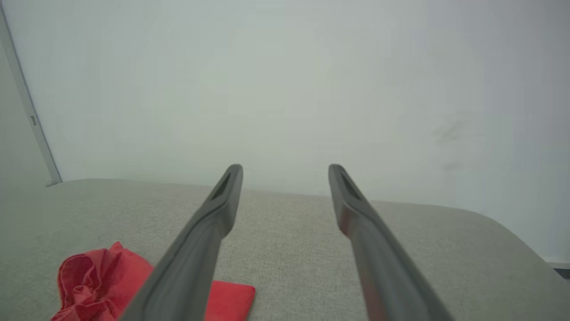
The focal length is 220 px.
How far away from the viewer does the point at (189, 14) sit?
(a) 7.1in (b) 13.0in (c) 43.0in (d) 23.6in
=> d
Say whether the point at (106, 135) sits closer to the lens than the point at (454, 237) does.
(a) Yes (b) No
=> b
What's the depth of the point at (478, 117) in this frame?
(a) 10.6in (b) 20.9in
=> b
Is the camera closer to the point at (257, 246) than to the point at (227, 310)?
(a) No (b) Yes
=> a
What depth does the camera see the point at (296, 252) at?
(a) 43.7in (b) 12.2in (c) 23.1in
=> b
